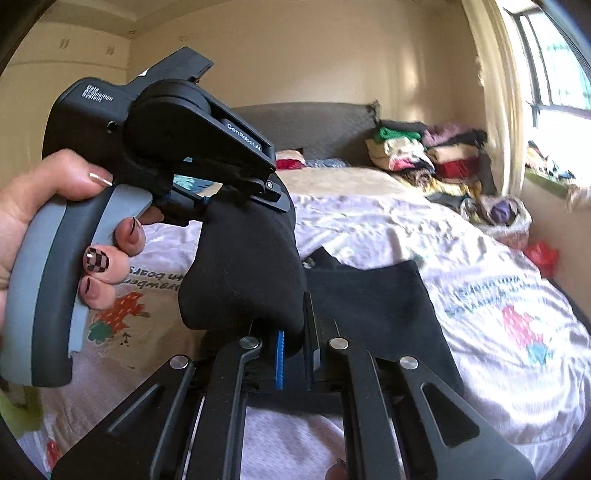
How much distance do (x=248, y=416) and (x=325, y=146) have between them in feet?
6.61

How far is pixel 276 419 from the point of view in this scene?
0.447ft

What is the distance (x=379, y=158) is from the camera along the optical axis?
159.8cm

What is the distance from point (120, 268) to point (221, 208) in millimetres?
77

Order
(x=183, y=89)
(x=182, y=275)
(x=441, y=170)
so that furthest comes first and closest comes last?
(x=441, y=170), (x=182, y=275), (x=183, y=89)

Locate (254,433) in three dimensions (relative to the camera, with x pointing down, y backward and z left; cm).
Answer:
(14.4, -12.4, 2.9)

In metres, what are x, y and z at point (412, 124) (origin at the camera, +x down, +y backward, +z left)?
(-0.914, -1.411, -0.924)

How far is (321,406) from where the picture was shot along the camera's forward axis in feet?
0.47

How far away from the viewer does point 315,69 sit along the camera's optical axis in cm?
178.3

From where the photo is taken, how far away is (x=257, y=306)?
0.10 m

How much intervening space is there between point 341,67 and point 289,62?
532 millimetres

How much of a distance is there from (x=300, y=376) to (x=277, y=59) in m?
2.55

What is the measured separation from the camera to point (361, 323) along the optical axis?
0.23 meters

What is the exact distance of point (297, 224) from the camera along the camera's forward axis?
0.55 m

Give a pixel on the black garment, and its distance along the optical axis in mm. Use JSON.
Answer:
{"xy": [373, 310], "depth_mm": 244}

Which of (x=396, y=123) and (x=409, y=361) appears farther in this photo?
(x=396, y=123)

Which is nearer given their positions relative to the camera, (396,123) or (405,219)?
(405,219)

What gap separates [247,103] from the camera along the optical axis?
6.435 ft
